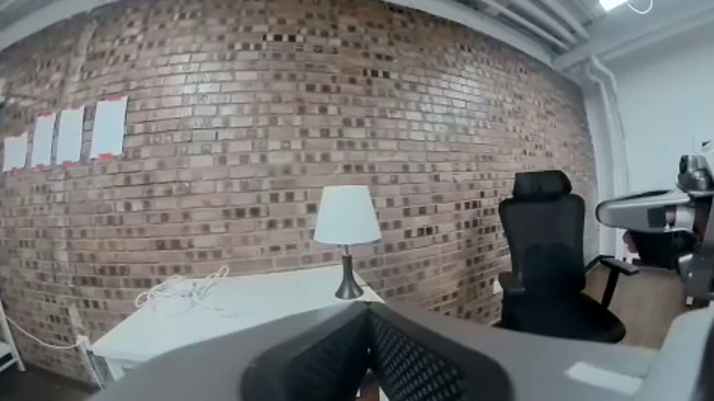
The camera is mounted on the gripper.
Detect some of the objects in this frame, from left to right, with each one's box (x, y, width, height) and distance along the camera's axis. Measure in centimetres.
1. white cable: [136, 265, 97, 52], 68.0 cm
2. white table lamp: [313, 185, 68, 115], 65.5 cm
3. black office chair: [499, 170, 140, 174], 109.2 cm

